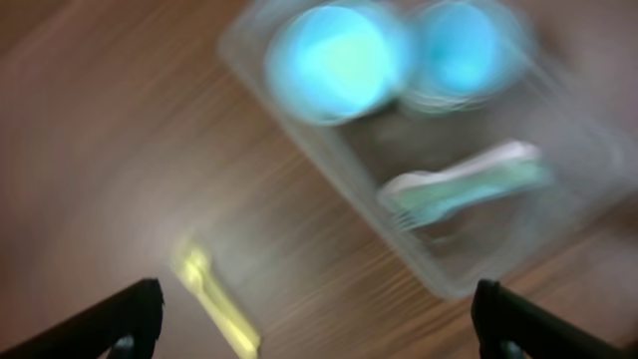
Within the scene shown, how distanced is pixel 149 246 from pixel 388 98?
0.350 meters

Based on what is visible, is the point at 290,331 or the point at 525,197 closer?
the point at 525,197

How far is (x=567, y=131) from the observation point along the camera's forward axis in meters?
0.335

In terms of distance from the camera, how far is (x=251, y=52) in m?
0.402

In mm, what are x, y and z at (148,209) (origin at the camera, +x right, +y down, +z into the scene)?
(-222, 39, 416)

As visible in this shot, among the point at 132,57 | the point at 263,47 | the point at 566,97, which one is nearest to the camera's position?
the point at 566,97

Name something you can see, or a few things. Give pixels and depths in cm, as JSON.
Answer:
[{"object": "yellow fork", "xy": [214, 299], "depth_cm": 39.3}]

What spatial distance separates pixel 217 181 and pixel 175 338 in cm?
20.2

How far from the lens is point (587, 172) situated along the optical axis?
0.330 meters

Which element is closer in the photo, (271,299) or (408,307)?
(408,307)

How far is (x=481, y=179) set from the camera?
34.7 cm

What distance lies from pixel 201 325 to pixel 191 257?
0.083 metres

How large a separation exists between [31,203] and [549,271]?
25.85 inches

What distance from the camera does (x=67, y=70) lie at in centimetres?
45.0

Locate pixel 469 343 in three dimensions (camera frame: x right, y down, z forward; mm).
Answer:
(159, 174, 342)

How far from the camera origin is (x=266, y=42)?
0.400 m

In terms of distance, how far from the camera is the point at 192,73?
415 mm

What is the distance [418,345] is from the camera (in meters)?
0.351
